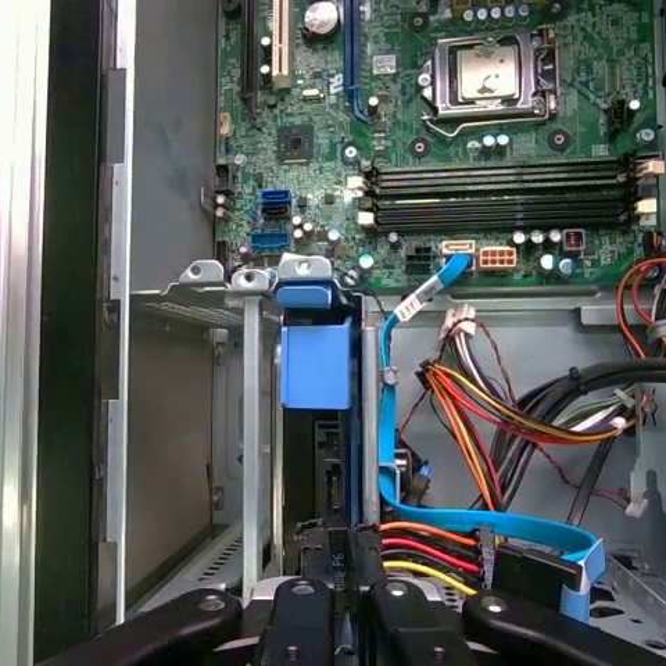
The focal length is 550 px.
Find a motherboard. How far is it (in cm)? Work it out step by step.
Position in the image: (398, 135)
Opposite edges: (218, 146), (659, 146)
Apparent span = 659 - 218 = 441 px
True span ≈ 24.8 cm
Distance = focal length · true span / apparent span = 550 · 24.8 / 441 = 30.9 cm
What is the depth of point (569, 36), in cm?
30.4
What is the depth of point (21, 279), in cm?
37.3
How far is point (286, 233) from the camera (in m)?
0.321
